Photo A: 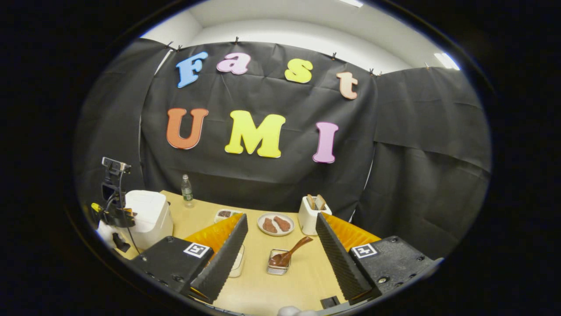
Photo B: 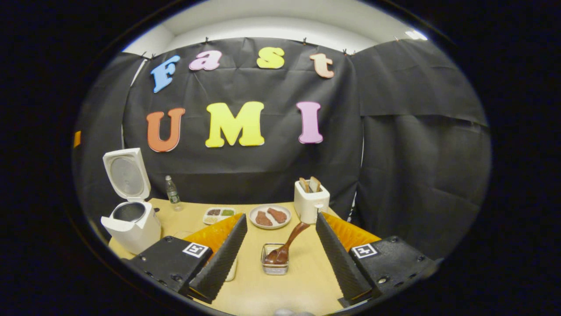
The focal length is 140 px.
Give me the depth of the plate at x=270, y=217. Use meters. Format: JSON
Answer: {"result_m": 0.612}
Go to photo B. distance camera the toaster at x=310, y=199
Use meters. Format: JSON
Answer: {"result_m": 0.529}
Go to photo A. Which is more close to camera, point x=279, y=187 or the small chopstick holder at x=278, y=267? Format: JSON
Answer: {"result": "small chopstick holder at x=278, y=267"}
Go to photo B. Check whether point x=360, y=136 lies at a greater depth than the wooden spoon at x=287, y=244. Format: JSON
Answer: {"result": true}
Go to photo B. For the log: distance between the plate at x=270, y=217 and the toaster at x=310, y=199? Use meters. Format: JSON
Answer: {"result_m": 0.225}
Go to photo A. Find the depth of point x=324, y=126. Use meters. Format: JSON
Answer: {"result_m": 0.931}
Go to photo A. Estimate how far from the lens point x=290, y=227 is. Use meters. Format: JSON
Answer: {"result_m": 0.661}
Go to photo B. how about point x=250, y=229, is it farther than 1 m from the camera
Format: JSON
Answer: {"result": false}
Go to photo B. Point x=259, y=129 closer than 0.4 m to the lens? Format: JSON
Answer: {"result": false}
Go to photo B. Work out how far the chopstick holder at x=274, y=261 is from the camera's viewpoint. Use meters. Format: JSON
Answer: {"result_m": 0.295}
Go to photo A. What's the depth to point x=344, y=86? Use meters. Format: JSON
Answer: {"result_m": 0.945}
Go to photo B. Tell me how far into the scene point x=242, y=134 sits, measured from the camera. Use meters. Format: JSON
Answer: {"result_m": 0.817}
